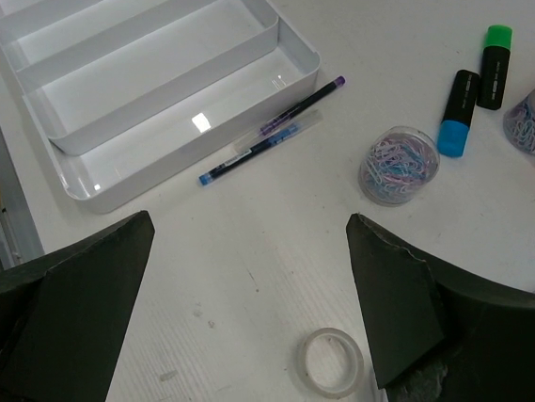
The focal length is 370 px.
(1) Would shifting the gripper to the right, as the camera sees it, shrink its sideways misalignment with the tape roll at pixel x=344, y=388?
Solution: yes
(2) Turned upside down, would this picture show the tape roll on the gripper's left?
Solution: yes
